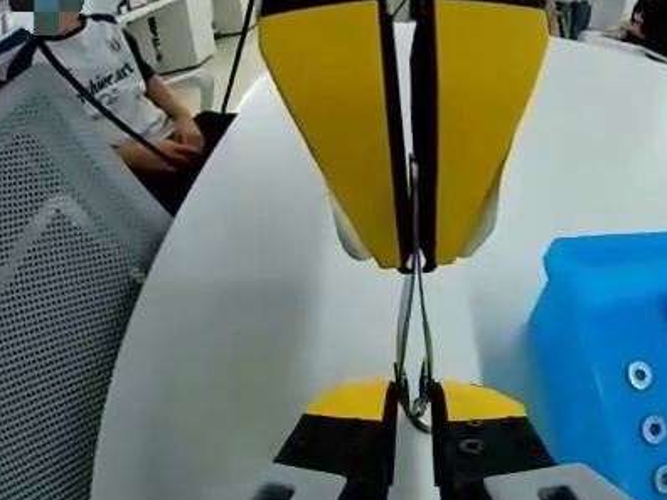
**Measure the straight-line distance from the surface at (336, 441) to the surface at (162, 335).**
Around 14.5 centimeters.

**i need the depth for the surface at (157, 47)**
Around 269.2 centimeters.

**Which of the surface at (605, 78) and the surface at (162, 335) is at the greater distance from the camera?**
The surface at (605, 78).

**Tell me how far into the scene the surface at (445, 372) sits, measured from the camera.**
Around 15.1 centimeters.

